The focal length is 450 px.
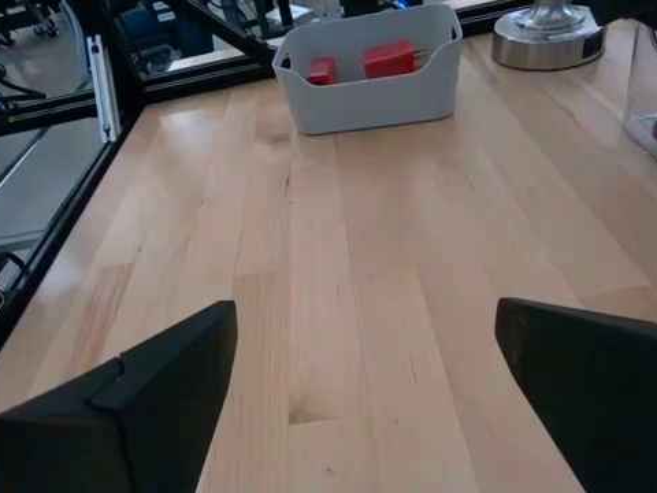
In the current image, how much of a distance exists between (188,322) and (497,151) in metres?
0.387

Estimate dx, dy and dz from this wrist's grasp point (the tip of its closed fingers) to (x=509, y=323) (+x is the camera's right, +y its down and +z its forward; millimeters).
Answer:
(30, -1, -8)

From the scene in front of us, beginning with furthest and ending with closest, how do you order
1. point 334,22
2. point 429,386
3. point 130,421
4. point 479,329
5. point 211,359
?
point 334,22 → point 479,329 → point 429,386 → point 211,359 → point 130,421

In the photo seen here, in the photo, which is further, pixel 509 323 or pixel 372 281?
pixel 372 281

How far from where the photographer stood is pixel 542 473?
0.695 feet

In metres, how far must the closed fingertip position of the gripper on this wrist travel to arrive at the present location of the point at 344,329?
0.192

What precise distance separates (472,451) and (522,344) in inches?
6.18

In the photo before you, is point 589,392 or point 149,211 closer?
point 589,392

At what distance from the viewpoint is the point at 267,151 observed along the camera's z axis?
0.499 meters

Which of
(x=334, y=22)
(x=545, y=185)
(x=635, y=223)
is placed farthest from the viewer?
(x=334, y=22)

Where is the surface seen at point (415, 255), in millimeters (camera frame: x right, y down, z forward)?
(65, 7, 335)

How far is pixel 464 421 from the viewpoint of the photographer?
237 mm

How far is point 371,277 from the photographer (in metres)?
0.328

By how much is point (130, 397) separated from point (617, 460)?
0.075 meters

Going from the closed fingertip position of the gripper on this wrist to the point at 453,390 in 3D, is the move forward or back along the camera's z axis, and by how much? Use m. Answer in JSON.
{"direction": "forward", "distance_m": 0.142}

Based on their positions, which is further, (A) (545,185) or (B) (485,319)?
(A) (545,185)

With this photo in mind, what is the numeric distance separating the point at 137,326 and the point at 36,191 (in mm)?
2467

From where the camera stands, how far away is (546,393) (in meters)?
0.088

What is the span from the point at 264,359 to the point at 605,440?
24.0 cm

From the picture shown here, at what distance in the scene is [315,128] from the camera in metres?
0.495

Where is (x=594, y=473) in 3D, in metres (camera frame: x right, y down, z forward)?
(0.046, 0.039, 0.076)

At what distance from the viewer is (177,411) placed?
7.4 cm

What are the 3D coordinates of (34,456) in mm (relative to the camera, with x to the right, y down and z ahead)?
(-29, 21, 44)

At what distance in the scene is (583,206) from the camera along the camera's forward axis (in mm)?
340

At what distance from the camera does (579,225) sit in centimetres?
32.5

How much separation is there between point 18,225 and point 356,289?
2.323m

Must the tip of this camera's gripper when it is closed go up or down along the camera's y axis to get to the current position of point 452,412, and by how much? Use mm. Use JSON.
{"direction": "down", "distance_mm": 72}
